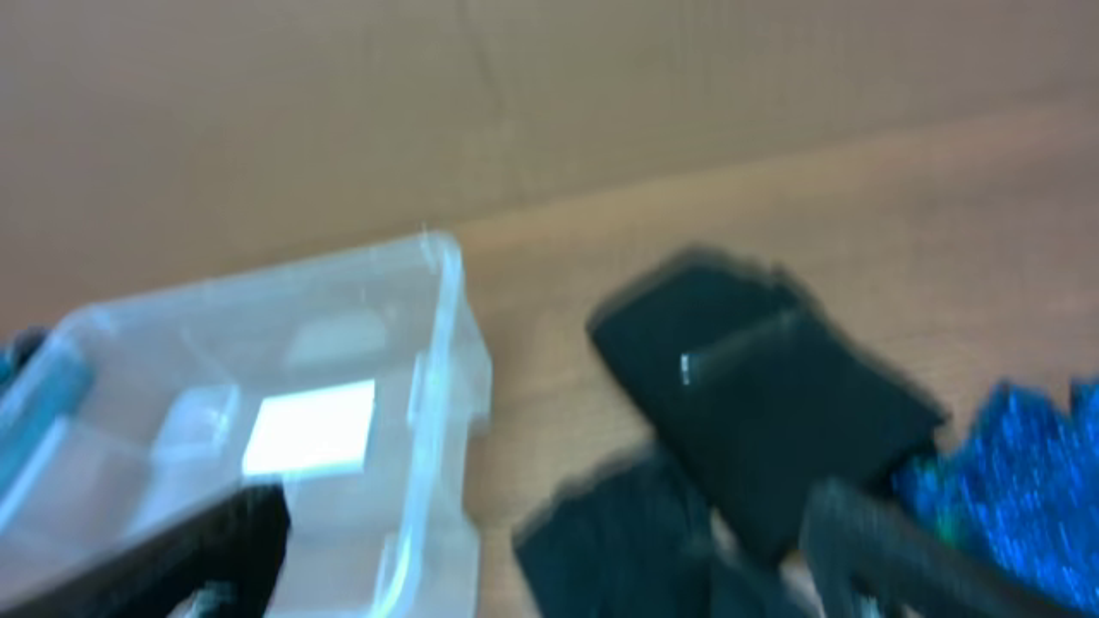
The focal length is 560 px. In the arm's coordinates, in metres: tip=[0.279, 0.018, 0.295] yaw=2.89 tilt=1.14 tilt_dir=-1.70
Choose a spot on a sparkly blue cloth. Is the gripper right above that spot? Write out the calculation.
Sparkly blue cloth: pixel (1005, 496)
Going straight down, the gripper lands: below the image
Gap right in the image ≈ 0.191 m
Gap up in the image ≈ 0.082 m
Image right, in the arm's axes = (cos(yaw), sin(yaw)) = (cos(2.89), sin(2.89)) = (-0.969, 0.249)
Image up, in the arm's axes = (-sin(yaw), cos(yaw)) = (-0.249, -0.969)
Move = gap right × image right + gap up × image up = 0.191 × (-0.969, 0.249) + 0.082 × (-0.249, -0.969) = (-0.205, -0.032) m
Goal = tip + move = (0.279, 0.018) + (-0.205, -0.032) = (0.074, -0.014) m
Distance to move = √((-0.205)² + (-0.032)²) = 0.207 m
Lined up (within 0.02 m)? 0.207 ≥ 0.02, so no
